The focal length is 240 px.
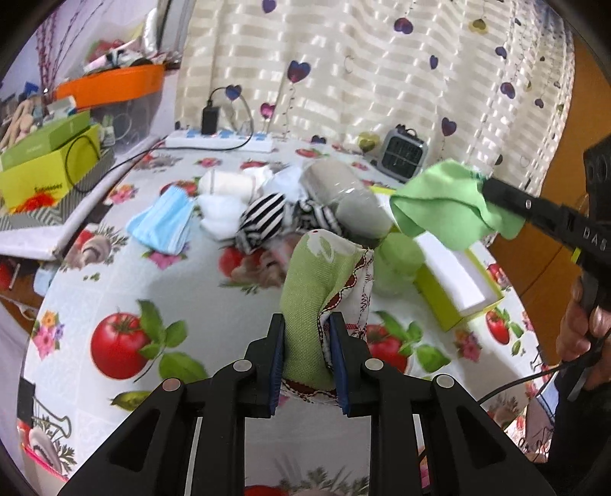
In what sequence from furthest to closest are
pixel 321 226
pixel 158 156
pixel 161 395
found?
1. pixel 158 156
2. pixel 321 226
3. pixel 161 395

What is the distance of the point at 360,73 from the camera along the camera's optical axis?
478 mm

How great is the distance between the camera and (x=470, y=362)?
0.218 meters

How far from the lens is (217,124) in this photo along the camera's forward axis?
0.453m

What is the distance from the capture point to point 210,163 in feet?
1.347

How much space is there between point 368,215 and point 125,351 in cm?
29.5

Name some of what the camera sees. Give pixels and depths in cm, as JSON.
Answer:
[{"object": "folded cloth", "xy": [319, 275], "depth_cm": 13.6}]

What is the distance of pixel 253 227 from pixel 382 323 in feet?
0.559

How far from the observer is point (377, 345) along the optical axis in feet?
0.716

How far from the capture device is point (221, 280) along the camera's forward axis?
0.758ft

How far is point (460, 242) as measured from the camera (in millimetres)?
149

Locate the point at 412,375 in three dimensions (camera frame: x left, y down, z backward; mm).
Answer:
(-108, 117, -199)

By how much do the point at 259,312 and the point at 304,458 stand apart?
13.8 cm

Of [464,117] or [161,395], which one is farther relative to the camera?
[464,117]

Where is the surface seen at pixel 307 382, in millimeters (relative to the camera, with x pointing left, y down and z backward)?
(-1, 60, -104)

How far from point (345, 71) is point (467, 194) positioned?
1.812 feet

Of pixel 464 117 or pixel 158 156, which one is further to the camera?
pixel 464 117

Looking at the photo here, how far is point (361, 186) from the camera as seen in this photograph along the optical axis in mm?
318
